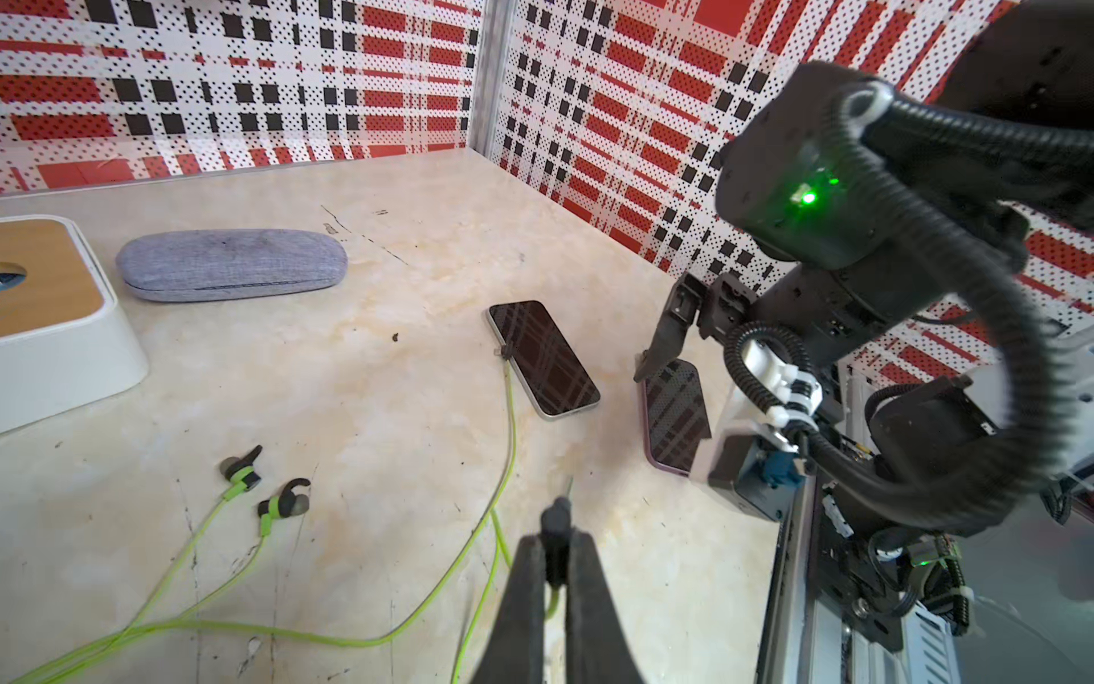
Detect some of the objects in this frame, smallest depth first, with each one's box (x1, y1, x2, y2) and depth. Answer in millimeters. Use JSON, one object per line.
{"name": "gray fabric glasses case", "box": [116, 229, 348, 302], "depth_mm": 314}
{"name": "black smartphone", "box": [487, 300, 601, 419], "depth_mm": 383}
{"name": "black smartphone", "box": [640, 359, 711, 475], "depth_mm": 398}

